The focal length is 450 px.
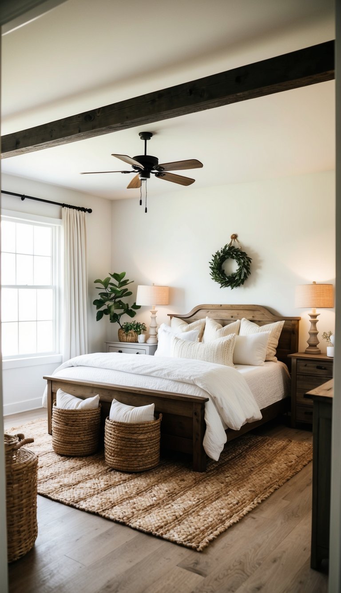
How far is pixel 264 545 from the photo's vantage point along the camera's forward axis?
2432 millimetres

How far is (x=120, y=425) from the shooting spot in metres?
3.39

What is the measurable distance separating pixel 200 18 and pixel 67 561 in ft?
9.34

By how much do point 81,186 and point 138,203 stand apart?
994 mm

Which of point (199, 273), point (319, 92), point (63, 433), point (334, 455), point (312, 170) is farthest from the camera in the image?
point (199, 273)

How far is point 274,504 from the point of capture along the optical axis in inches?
116

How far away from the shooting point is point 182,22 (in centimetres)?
239

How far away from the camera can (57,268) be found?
19.6 ft

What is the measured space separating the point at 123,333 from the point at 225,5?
453cm

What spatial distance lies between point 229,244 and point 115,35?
348 centimetres

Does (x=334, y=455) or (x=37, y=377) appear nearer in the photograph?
(x=334, y=455)

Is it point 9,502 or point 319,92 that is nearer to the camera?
point 9,502

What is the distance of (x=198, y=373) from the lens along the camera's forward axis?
11.8 ft

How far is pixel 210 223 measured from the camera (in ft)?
19.4

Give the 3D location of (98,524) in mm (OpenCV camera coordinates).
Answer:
(-422, 1331, 2648)

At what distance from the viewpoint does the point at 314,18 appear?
2389 millimetres

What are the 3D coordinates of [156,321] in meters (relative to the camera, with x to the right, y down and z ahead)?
(-0.19, 0.36, 6.39)

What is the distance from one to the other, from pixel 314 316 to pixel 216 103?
115 inches

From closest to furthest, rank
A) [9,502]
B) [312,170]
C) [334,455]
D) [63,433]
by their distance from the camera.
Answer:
1. [334,455]
2. [9,502]
3. [63,433]
4. [312,170]

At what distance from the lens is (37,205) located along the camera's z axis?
5648 millimetres

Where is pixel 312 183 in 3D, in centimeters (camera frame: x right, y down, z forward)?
(160, -128, 512)

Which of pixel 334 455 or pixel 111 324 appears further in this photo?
pixel 111 324

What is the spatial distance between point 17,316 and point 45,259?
0.84m
